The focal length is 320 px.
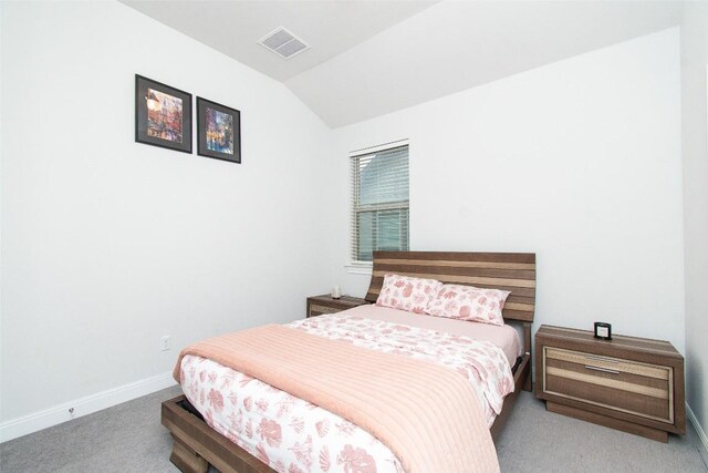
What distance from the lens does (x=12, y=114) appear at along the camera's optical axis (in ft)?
6.77

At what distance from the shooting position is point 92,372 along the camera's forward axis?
2.38 m

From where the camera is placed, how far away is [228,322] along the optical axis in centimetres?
324

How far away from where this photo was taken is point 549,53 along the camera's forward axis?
2.66 m

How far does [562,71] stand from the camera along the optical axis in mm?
2680

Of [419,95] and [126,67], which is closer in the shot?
[126,67]

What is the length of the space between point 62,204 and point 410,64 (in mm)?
3096

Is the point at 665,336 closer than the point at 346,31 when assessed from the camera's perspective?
Yes

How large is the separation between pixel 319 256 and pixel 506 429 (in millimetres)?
2786

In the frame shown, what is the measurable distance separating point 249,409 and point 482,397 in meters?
1.13

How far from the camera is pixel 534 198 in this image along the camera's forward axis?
110 inches

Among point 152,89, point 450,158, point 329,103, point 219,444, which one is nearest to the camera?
point 219,444

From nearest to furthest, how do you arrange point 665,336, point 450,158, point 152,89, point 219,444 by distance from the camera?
point 219,444 < point 665,336 < point 152,89 < point 450,158

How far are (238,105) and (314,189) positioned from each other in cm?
133

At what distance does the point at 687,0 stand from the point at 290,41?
291cm

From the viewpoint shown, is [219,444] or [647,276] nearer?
[219,444]

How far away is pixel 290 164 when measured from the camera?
153 inches

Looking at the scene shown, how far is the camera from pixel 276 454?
4.19 feet

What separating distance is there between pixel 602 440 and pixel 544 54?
285 cm

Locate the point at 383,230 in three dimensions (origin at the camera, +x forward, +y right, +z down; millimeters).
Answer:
(3922, 358, -68)

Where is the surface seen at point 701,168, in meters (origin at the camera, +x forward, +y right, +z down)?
(1.88, 2.04, -0.39)

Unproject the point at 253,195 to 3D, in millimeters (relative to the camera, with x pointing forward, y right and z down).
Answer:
(3490, -1089, -445)

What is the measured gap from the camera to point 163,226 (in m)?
2.78
